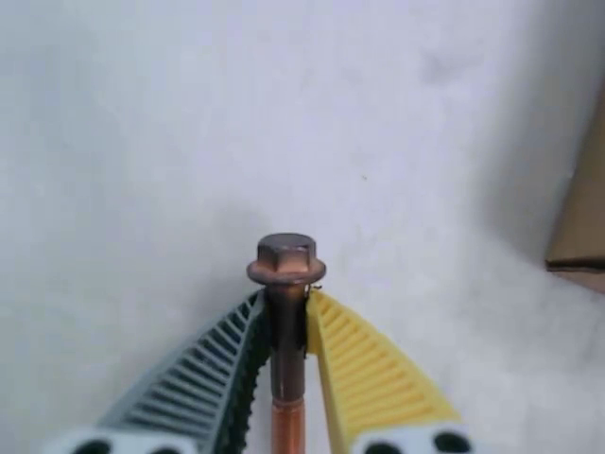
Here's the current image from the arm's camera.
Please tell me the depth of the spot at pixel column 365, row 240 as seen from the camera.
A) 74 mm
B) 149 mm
B

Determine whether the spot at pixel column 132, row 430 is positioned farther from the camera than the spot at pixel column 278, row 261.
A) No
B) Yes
A

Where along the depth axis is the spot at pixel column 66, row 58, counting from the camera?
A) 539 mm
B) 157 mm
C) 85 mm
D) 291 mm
B

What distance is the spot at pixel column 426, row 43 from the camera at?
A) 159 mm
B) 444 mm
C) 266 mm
A

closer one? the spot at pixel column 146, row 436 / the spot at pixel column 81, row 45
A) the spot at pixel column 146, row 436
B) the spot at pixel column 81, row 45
A

